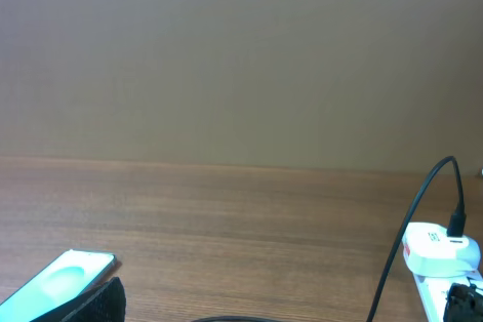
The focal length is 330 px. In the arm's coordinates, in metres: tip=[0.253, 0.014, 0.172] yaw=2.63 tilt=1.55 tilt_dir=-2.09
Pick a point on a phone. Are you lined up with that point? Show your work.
Phone: pixel (80, 267)
Spot straight below the gripper: below the picture
Gap right in the picture ≈ -0.228 m
Gap up in the picture ≈ 0.217 m
Picture right, in the arm's axes = (cos(yaw), sin(yaw)) = (cos(2.63), sin(2.63)) = (-0.872, 0.490)
Picture up, in the arm's axes = (-sin(yaw), cos(yaw)) = (-0.490, -0.872)
Move = gap right × picture right + gap up × picture up = -0.228 × (-0.872, 0.490) + 0.217 × (-0.490, -0.872) = (0.092, -0.301) m
New position = tip + move = (0.253, 0.014) + (0.092, -0.301) = (0.345, -0.287) m
Distance to move = √(0.092² + (-0.301)²) = 0.315 m
Lined up (within 0.02 m)? 0.315 ≥ 0.02, so no
